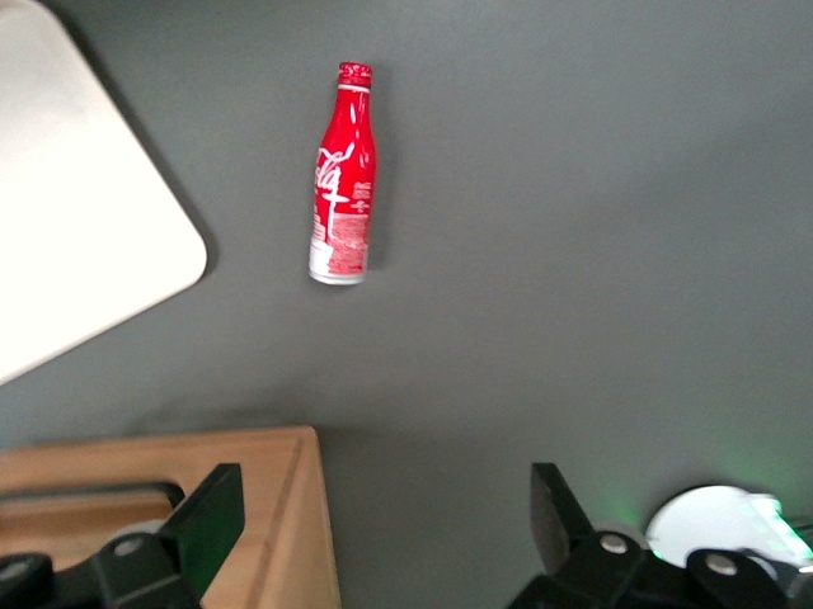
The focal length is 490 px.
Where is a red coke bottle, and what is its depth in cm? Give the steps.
Location: (343, 175)
Edges: (337, 284), (354, 62)
Apparent span = sqrt((354 - 337)^2 + (284 - 62)^2) = 223 px
Physical span: about 18.5 cm
Depth = focal length * physical span / apparent span = 490 * 18.5 / 223 = 40.7 cm
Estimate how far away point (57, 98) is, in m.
0.415
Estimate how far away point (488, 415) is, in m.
0.545
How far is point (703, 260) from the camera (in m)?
0.507
